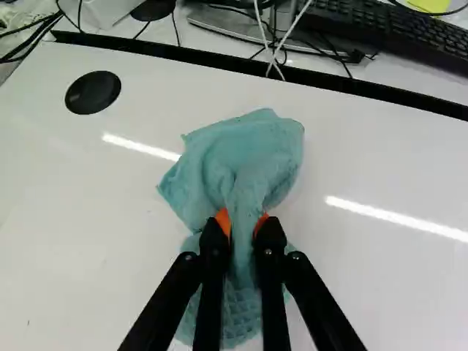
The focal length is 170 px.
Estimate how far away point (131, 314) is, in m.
0.175
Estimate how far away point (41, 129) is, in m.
0.252
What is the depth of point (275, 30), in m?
0.275
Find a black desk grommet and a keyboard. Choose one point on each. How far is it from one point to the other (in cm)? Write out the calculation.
Black desk grommet: pixel (92, 92), depth ≈ 27.1 cm
Keyboard: pixel (380, 30), depth ≈ 26.7 cm
Gap across the image ≈ 46.7 cm
Depth gap = 27.1 - 26.7 = 0.4 cm
Distance = √(gap across the image² + depth gap²) = √(46.7² + 0.4²) = 46.7 cm
